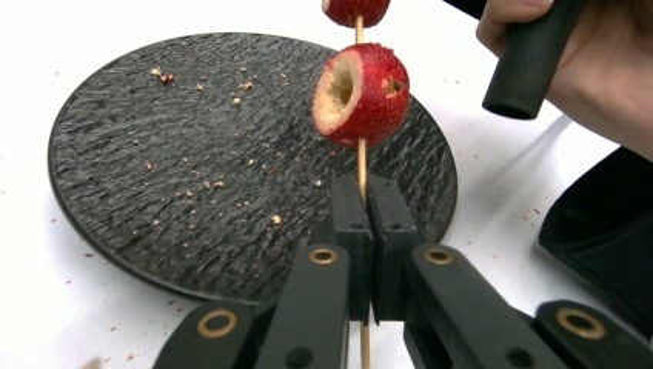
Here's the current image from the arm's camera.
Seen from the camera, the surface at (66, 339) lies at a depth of 0.119 m.
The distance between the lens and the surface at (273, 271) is 0.134 m.
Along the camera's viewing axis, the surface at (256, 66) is 0.236 m out.
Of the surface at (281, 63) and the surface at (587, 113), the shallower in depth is the surface at (587, 113).
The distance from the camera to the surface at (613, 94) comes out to 0.135 m.
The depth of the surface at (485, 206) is 0.211 m.
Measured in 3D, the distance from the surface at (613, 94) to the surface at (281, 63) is 0.192 m.
